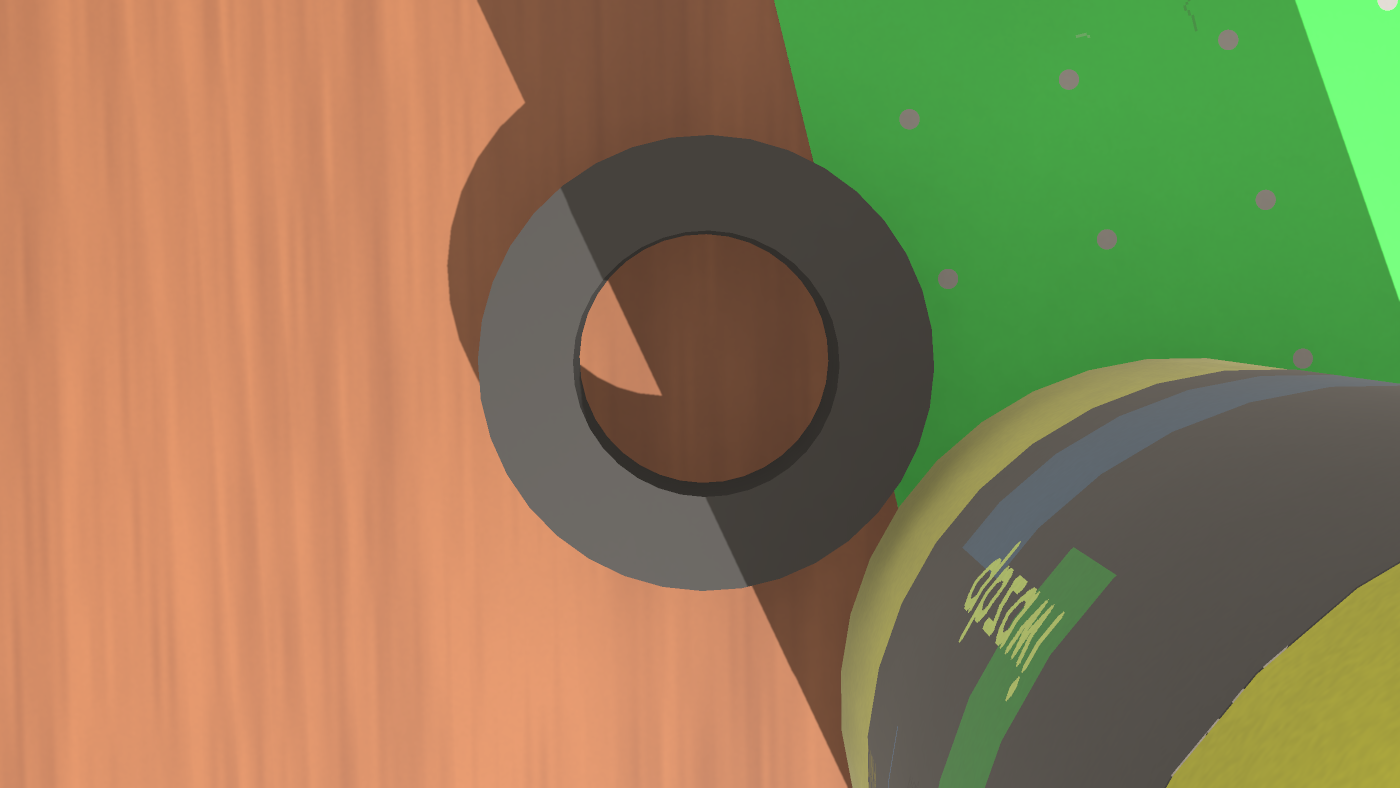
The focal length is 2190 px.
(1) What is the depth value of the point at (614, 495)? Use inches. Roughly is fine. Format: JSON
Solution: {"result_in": 10}
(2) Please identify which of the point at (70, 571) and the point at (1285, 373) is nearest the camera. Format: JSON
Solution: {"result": "point at (1285, 373)"}
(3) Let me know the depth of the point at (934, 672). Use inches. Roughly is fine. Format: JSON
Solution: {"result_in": 8}
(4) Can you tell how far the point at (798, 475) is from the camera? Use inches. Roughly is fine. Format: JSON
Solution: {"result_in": 10}
